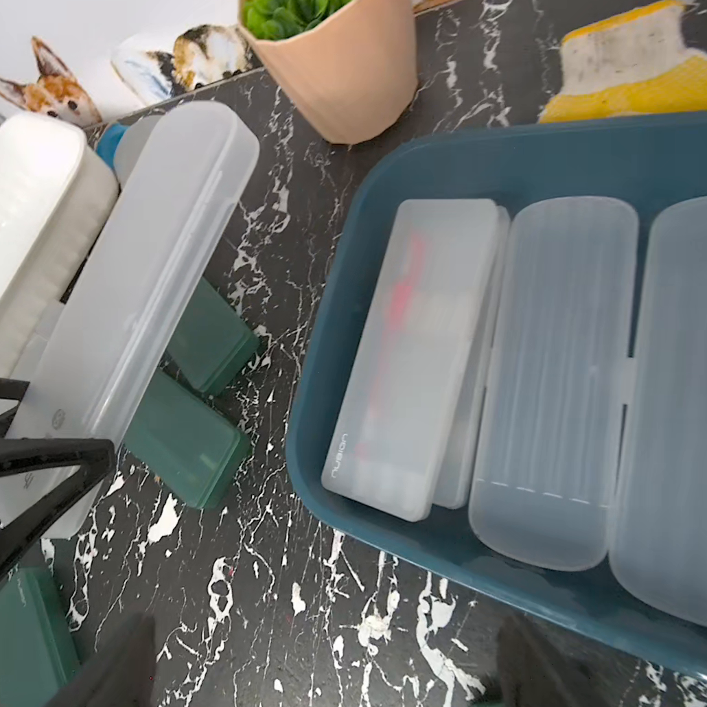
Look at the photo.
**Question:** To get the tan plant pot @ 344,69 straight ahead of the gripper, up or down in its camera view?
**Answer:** up

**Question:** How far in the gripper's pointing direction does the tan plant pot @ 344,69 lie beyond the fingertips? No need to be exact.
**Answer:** 354 millimetres

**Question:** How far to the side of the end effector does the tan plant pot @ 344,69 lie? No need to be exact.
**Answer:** right by 10 millimetres

